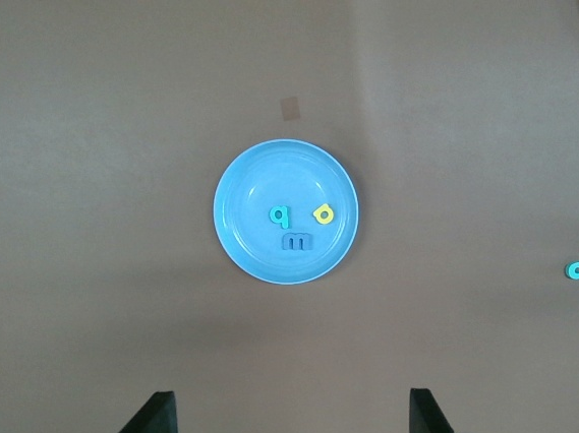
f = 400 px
- the blue plate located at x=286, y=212 left-right relation to gripper: left
- forward reach from the fingertips to the blue plate: 15.6 inches
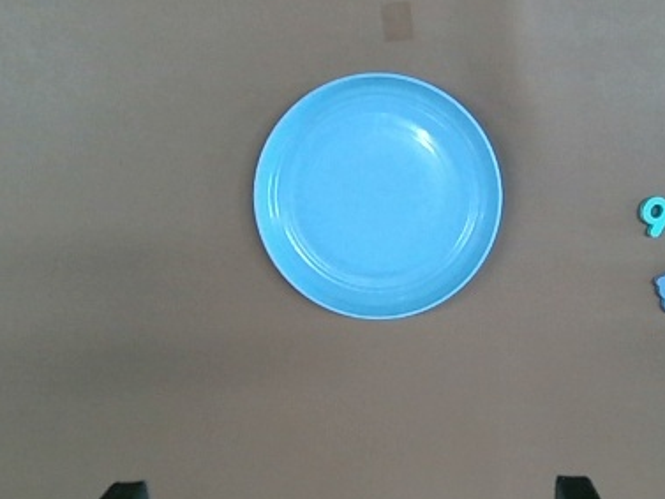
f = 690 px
- forward reach from the fingertips to the blue plate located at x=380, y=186: 16.1 inches
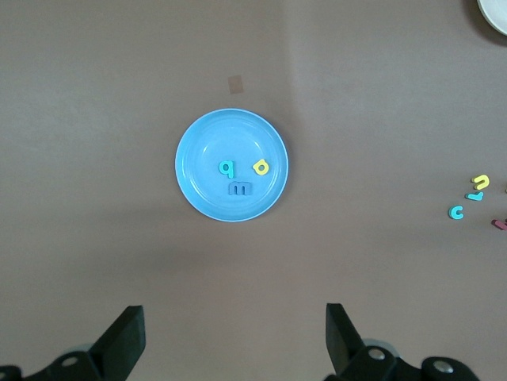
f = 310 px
- forward reach from the fingertips to the blue plate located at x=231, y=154: 15.7 inches
